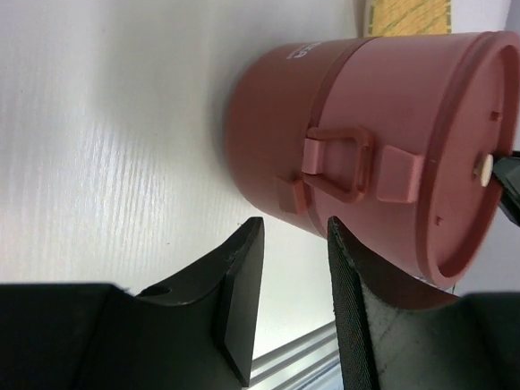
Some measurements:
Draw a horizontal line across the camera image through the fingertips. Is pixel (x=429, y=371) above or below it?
In the camera image, pixel (x=429, y=371) is below the fingertips.
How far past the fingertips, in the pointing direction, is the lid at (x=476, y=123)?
The lid at (x=476, y=123) is 0.076m ahead.
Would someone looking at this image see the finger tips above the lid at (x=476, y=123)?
Nope.
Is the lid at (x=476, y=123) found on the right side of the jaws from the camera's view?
yep
